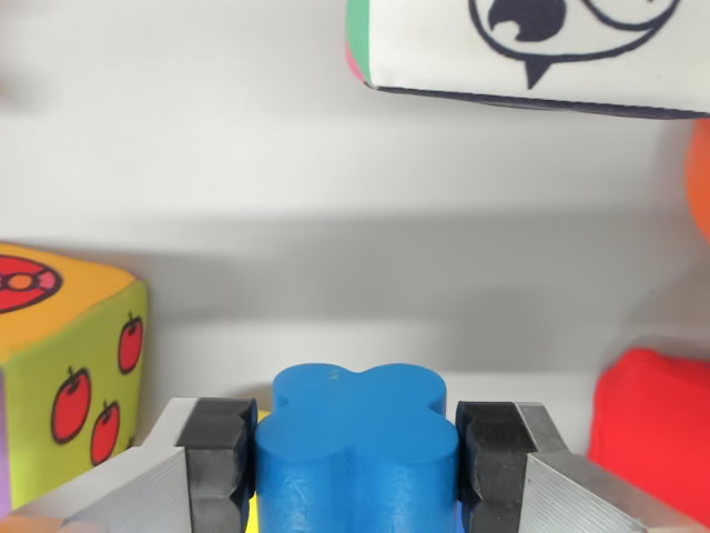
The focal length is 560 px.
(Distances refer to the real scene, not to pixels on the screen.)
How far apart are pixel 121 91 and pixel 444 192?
0.109 metres

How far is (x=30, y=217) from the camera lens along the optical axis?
0.631 feet

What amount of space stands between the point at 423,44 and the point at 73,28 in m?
0.129

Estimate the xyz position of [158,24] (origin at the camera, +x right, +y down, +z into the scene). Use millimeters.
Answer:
(-64, -75, 175)

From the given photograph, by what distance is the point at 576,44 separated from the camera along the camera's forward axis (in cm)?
10.1

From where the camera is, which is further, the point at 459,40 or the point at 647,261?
the point at 647,261

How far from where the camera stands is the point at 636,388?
0.623 feet

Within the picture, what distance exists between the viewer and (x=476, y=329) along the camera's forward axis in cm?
20.2

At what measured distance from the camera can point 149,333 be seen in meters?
0.203

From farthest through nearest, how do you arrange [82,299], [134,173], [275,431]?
[134,173] → [82,299] → [275,431]

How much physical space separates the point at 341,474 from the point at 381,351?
110 millimetres

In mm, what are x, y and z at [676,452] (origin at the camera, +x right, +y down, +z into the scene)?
(100, 59, 182)

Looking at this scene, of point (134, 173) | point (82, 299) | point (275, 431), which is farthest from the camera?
point (134, 173)

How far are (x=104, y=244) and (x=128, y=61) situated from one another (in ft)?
0.201

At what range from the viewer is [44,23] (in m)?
0.175

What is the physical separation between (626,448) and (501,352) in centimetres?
5.1

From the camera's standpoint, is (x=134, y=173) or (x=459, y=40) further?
(x=134, y=173)

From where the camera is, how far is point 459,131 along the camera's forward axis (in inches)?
7.19

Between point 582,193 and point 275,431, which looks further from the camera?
point 582,193

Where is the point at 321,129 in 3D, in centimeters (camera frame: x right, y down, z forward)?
(-1.4, -4.5, 18.3)

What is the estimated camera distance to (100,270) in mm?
187

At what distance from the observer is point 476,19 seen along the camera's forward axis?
10.0 centimetres

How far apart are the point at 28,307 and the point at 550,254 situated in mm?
161
